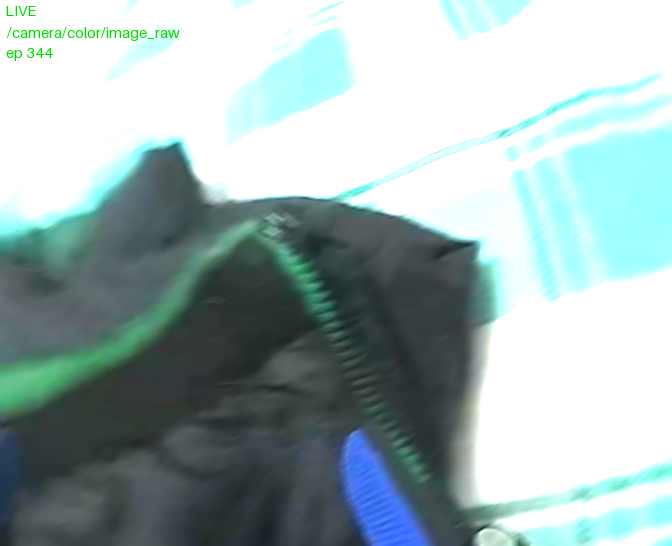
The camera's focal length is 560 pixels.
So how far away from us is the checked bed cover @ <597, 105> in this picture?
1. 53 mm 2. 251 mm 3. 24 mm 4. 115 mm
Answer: 2
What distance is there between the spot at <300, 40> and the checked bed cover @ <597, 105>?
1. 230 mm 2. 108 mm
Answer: 1
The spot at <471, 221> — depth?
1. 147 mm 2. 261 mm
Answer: 2
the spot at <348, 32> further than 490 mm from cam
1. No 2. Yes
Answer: 1
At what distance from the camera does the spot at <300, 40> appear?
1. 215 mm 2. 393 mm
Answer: 2
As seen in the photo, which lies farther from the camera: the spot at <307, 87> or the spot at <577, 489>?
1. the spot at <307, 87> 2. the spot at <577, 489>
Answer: 1
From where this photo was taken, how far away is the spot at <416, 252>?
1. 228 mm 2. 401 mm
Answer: 1
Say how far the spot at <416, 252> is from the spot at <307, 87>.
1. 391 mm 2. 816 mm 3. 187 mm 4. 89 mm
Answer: 3
